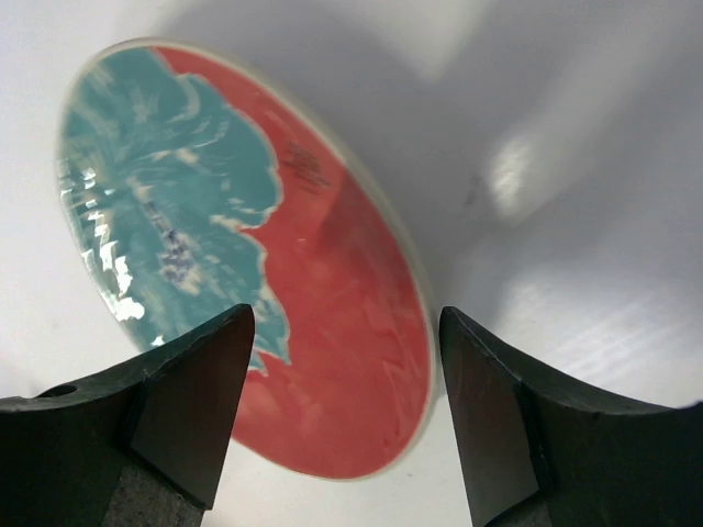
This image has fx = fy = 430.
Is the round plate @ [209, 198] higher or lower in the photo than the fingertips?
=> higher
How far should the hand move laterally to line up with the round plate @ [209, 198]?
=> 6.1 cm to the left
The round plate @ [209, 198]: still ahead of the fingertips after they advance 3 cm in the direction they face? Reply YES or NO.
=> YES
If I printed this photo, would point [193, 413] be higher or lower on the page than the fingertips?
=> lower
